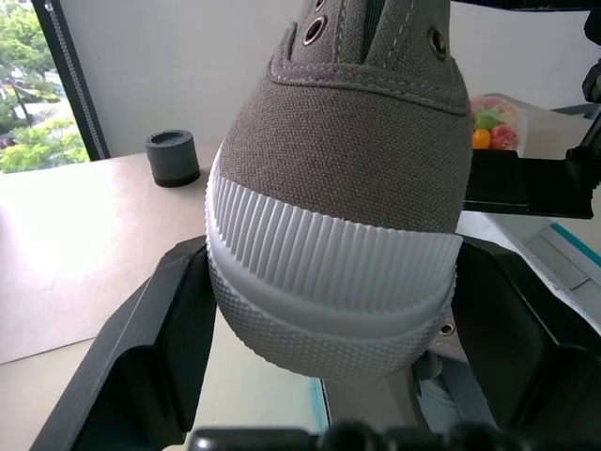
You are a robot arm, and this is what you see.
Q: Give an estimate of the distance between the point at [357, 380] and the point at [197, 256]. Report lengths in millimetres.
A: 45 millimetres
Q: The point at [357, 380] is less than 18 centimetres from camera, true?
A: yes
